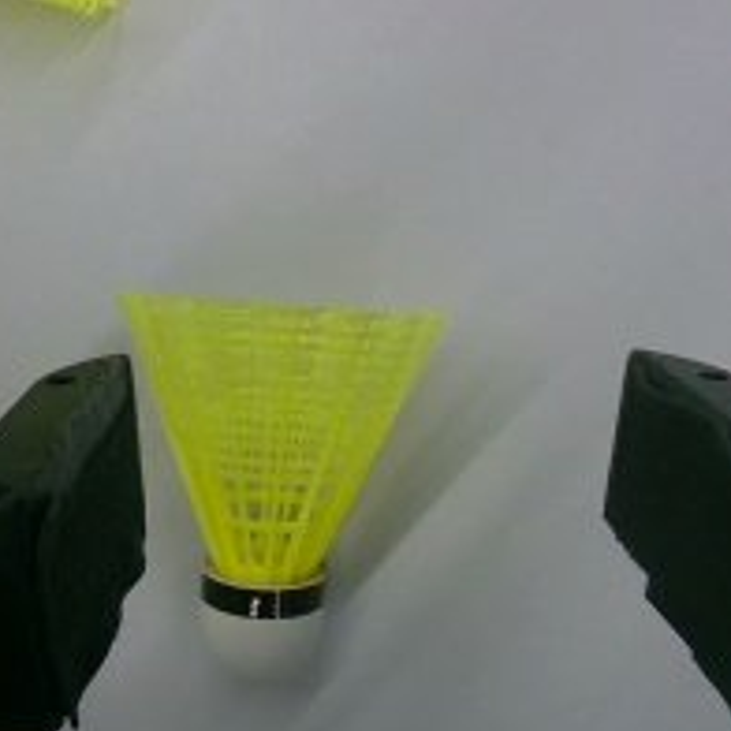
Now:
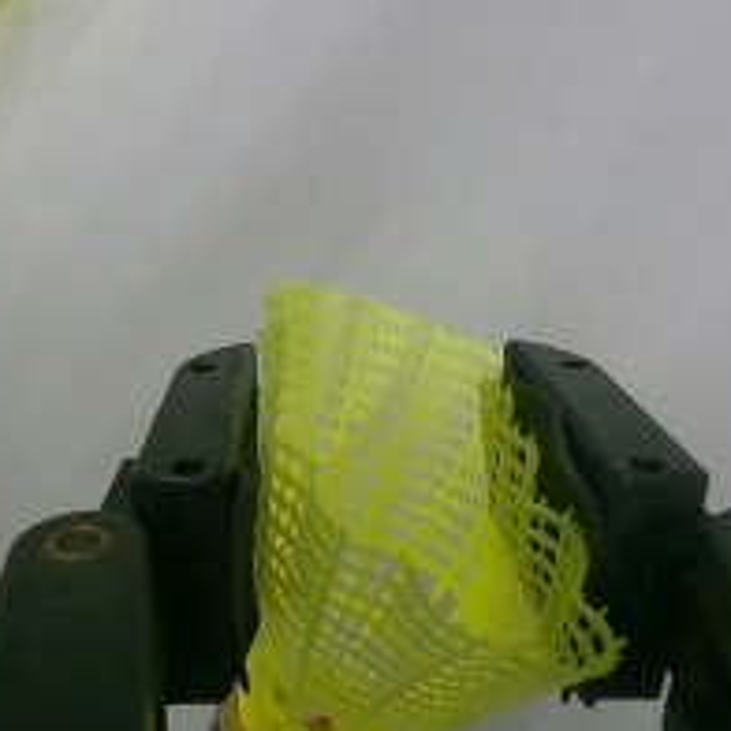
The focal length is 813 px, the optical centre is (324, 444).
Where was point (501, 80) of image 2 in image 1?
[512, 106]
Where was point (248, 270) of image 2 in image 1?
[297, 246]
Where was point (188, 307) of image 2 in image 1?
[244, 275]
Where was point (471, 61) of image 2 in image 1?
[488, 90]
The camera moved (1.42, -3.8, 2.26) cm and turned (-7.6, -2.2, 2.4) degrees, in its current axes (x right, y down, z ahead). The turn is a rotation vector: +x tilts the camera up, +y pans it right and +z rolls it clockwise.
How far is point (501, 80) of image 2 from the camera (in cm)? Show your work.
Same point in image 1: (512, 106)
Lens distortion: small
Corrected for the turn = (512, 106) rotated by (7.6, 2.2, -2.4) degrees = (542, -42)
Disparity in y = -42 - 80 = -122 px
Pixels from centre = -42 - 444 = -486 px
Depth = (focal length * move down - pixels from centre * move ahead) / disparity = (813 * (-3.8) - (-486) * 2.26) / (-122) = (-3089.4 - (-1098.36)) / (-122) = -1991.04 / (-122) = 16.3 cm
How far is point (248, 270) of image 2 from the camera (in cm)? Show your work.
Same point in image 1: (297, 246)
Lens distortion: small
Corrected for the turn = (297, 246) rotated by (7.6, 2.2, -2.4) degrees = (317, 128)
Disparity in y = 128 - 270 = -142 px
Pixels from centre = 128 - 444 = -316 px
Depth = (focal length * move down - pixels from centre * move ahead) / disparity = (813 * (-3.8) - (-316) * 2.26) / (-142) = (-3089.4 - (-714.16)) / (-142) = -2375.24 / (-142) = 16.7 cm
